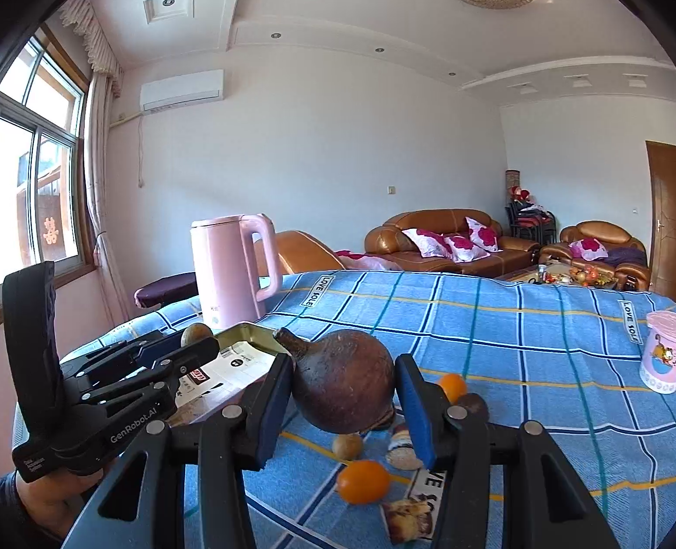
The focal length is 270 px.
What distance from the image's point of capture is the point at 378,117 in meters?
2.616

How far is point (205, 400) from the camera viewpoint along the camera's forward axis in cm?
27.6

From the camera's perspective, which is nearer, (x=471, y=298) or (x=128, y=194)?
(x=471, y=298)

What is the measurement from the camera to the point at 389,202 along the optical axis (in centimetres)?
284.0

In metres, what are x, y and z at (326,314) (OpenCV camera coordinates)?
(-0.020, 0.072, 0.485)

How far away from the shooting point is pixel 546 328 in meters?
0.312

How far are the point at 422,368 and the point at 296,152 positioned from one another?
2464 mm

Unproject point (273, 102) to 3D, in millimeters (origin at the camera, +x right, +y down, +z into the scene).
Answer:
(-623, -1673, 2157)

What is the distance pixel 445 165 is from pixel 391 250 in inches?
63.00

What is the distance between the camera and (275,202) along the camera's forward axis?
7.746ft

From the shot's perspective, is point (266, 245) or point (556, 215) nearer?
point (266, 245)

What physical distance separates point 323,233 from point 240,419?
257.2 cm

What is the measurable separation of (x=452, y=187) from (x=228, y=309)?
340.7cm

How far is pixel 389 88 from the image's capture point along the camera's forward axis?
2597 mm

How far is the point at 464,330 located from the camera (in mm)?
363

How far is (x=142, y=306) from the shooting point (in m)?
1.528

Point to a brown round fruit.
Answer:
[342,394]
